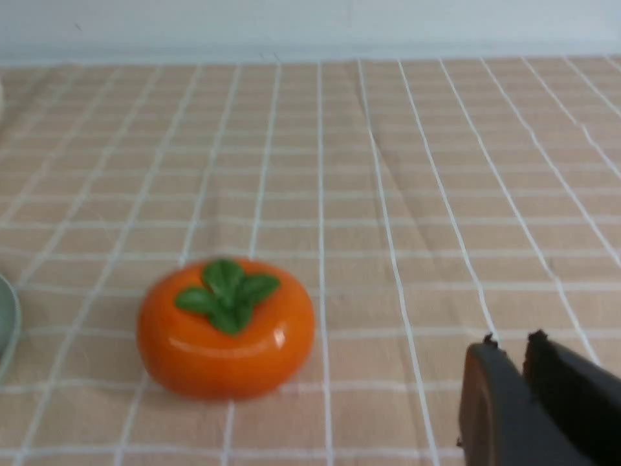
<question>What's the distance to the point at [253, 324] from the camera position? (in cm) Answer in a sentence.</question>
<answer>The point at [253, 324] appears at a camera distance of 27cm.</answer>
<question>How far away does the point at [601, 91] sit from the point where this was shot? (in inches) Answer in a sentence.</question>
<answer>From the lens, the point at [601, 91] is about 24in away.</answer>
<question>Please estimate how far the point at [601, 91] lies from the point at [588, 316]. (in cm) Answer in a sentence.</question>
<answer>The point at [601, 91] and the point at [588, 316] are 35cm apart.</answer>
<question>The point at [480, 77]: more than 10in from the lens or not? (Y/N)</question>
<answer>Y</answer>
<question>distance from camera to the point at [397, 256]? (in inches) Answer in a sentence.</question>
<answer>The point at [397, 256] appears at a camera distance of 15in.</answer>
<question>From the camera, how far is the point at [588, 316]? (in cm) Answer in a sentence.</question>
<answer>Measured from the camera, the point at [588, 316] is 34cm away.</answer>
